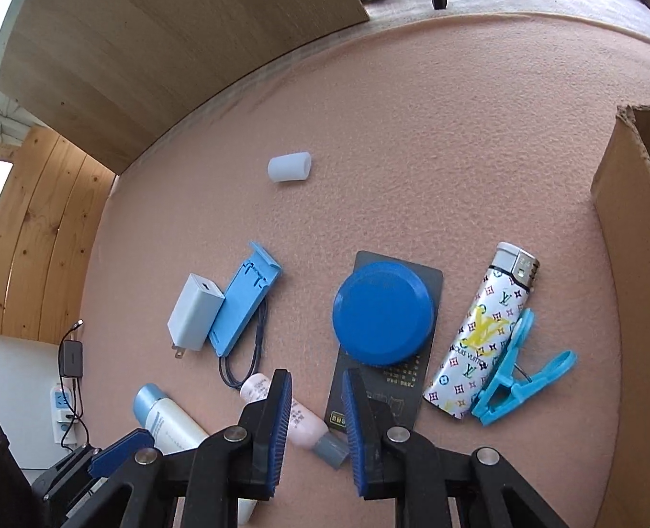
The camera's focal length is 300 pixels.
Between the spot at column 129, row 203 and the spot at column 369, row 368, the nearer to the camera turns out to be the spot at column 369, row 368.
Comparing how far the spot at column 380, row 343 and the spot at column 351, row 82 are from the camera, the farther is the spot at column 351, row 82.
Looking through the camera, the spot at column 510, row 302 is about 10.9 cm away.
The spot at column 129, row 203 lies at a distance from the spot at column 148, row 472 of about 46.4 cm.
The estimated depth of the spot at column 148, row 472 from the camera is 5.3 cm.
